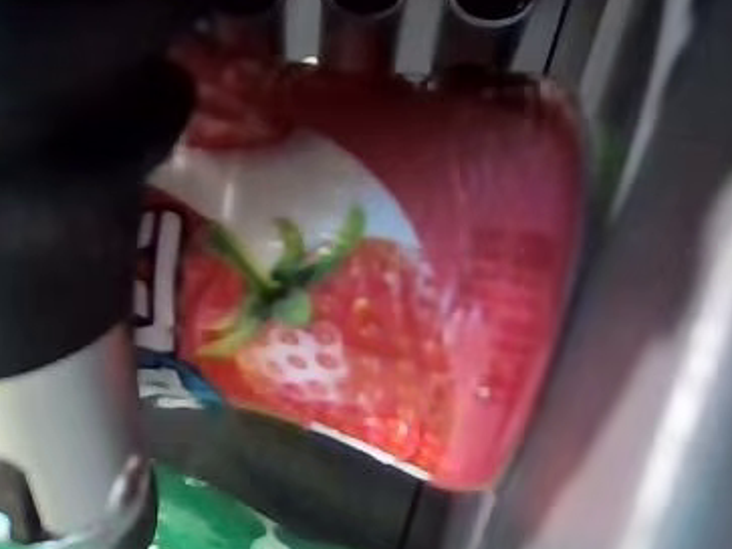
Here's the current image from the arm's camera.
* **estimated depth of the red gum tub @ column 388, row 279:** 8 centimetres
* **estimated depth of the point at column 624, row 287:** 8 centimetres
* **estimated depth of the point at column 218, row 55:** 9 centimetres
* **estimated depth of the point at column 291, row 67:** 9 centimetres
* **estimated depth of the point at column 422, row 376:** 9 centimetres
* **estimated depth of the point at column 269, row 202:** 8 centimetres
